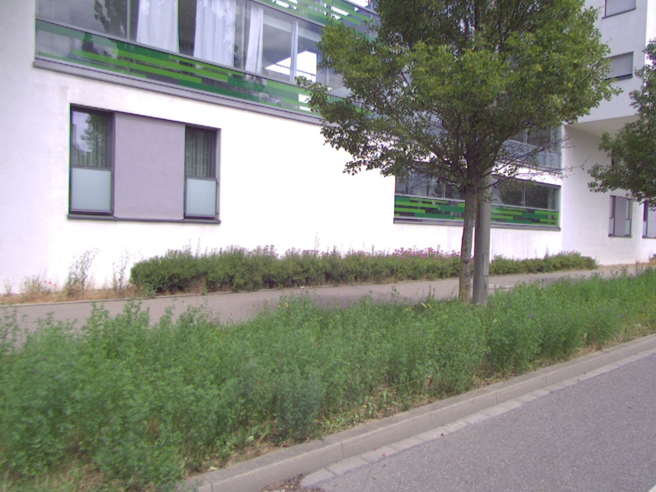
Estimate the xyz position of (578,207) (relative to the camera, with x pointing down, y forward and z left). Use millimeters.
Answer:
(-1930, 26055, -12757)

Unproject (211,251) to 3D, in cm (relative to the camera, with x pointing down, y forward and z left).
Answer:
(12, 1245, 292)

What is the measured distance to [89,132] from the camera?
1093 centimetres

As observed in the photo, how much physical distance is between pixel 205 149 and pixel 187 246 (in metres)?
2.48

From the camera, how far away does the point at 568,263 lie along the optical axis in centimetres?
2213

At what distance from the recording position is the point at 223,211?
41.7 ft

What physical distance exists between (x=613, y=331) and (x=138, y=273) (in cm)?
840

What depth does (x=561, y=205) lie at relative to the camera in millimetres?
25051

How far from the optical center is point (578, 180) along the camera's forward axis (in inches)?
1022

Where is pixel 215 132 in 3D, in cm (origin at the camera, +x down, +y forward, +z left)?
(-279, 1271, 289)

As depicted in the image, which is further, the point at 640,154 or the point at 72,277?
the point at 640,154

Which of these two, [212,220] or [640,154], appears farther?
[640,154]

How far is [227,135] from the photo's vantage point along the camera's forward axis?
12.7 m

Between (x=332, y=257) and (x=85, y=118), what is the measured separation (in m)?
6.71

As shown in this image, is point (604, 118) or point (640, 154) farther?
point (604, 118)

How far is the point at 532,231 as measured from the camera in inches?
908

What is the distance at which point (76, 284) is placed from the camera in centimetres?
961

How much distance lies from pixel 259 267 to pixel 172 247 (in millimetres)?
2143

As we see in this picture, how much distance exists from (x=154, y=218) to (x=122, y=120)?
86.9 inches

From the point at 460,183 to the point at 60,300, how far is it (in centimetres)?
733

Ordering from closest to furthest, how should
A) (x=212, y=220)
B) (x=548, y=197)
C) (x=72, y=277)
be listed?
(x=72, y=277) → (x=212, y=220) → (x=548, y=197)

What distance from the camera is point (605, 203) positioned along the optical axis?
28183 millimetres

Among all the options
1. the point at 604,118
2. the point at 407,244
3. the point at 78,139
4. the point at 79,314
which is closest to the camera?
the point at 79,314
